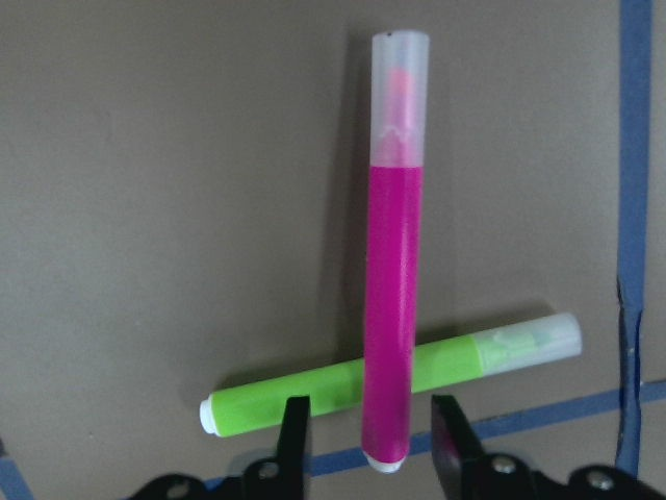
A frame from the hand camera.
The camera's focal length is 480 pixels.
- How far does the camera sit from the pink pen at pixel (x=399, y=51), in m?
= 0.129
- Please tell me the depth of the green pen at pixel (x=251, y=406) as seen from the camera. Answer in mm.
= 165
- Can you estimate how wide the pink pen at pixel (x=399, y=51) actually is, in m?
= 0.015
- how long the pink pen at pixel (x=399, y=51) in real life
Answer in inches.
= 5.2
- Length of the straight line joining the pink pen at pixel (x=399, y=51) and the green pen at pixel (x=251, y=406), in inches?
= 4.8
